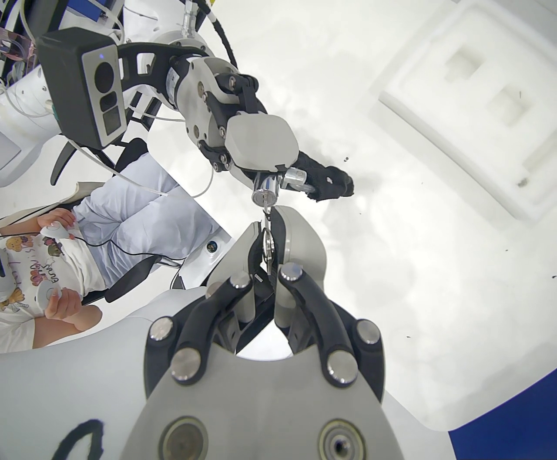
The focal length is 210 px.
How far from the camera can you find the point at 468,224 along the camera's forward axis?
1.100 ft

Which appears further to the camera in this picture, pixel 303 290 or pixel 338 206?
pixel 338 206

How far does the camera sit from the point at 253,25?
16.66 inches

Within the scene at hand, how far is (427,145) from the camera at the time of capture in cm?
34.4

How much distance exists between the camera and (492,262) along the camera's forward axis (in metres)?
0.328

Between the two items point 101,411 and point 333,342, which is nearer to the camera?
point 333,342

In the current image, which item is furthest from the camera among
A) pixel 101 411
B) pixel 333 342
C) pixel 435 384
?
pixel 435 384

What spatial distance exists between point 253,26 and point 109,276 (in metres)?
0.841

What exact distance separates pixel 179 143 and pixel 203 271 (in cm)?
53.6

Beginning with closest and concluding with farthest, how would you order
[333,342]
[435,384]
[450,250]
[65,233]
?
[333,342] < [450,250] < [435,384] < [65,233]

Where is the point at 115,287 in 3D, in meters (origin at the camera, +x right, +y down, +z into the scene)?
(-0.517, 0.216, 0.660)

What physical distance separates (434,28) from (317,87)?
201mm

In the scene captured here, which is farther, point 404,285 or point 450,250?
point 404,285

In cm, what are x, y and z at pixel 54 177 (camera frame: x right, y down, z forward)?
(-81.4, -16.2, 72.3)

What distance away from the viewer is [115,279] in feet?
2.291

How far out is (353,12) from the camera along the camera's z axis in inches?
13.97

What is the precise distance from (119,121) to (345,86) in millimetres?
381

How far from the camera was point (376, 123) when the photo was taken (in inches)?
14.48

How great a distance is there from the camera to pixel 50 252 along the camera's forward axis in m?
0.595

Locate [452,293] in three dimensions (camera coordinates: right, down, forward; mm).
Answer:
(322, 129, 355)

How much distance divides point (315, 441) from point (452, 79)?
45.1 cm

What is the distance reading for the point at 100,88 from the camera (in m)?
0.123
